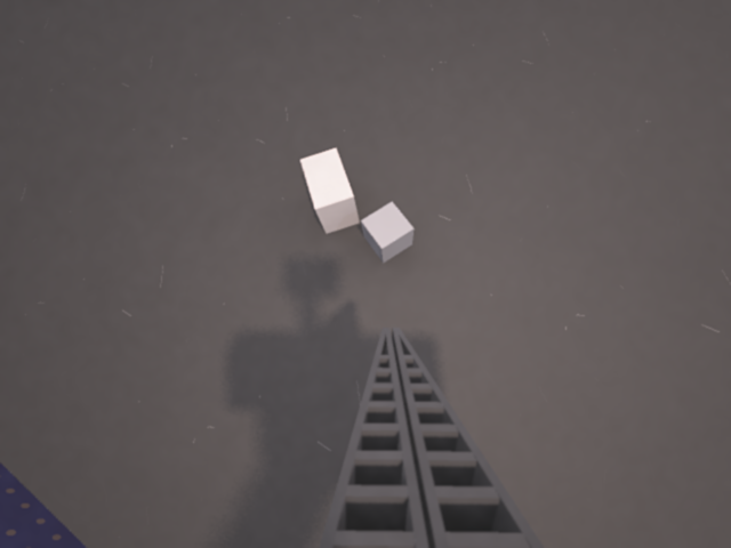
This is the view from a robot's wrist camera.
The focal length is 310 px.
**Question:** Report the depth value at the block at 330,191. Give it in inches. Format: JSON
**Answer:** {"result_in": 10.0}

**Question:** How far away does the point at 51,395 sit from the point where this was shot? Give it in inches. Format: JSON
**Answer:** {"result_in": 10.4}

**Question:** Range to the cube at 387,232? Give it in inches. Format: JSON
**Answer:** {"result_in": 9.9}

**Question:** distance camera the point at 216,338
Give it in inches. Format: JSON
**Answer:** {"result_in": 10.6}

**Question:** Depth of the point at 67,240 from the viewer? Give it in inches. Format: JSON
**Answer:** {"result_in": 12.5}

